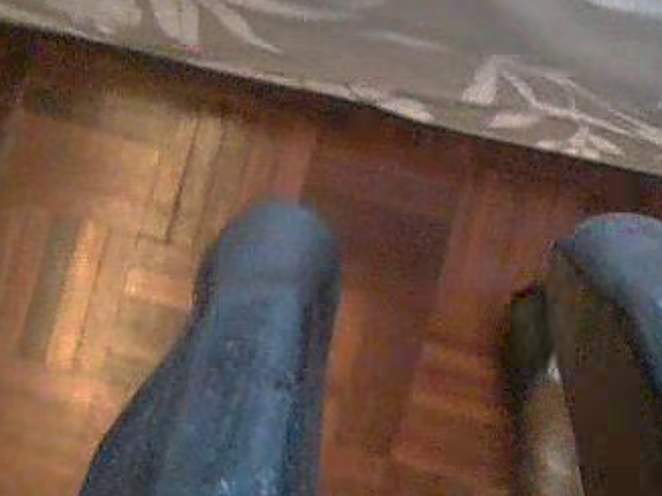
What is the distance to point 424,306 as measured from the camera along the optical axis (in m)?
0.684

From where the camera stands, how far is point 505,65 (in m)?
0.368

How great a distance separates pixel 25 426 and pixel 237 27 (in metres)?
0.465

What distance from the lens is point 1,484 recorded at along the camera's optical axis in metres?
0.729

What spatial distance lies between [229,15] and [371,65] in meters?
0.076

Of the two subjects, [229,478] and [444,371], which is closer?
[229,478]

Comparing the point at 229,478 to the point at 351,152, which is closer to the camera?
the point at 229,478

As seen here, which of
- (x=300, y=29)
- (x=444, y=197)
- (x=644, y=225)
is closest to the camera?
(x=644, y=225)

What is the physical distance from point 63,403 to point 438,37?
51.2 cm

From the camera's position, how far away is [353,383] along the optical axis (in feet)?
2.277

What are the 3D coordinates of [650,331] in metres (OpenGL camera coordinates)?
(0.029, -0.008, -0.071)

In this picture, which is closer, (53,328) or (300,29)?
(300,29)

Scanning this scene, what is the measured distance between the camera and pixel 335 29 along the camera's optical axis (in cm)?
38.1

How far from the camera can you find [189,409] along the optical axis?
0.209 ft

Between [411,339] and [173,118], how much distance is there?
27.8cm

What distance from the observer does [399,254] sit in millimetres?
684

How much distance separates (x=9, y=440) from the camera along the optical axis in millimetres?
727

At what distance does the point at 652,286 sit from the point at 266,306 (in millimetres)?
37

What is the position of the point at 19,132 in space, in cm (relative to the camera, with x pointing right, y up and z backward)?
(-27.1, 10.1, -71.5)

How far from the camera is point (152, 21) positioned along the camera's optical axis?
436 mm

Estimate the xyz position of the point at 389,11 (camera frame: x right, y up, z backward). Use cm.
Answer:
(2.5, 10.3, -34.5)

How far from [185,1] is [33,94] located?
1.199 ft

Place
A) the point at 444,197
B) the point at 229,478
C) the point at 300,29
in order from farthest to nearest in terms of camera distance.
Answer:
the point at 444,197, the point at 300,29, the point at 229,478
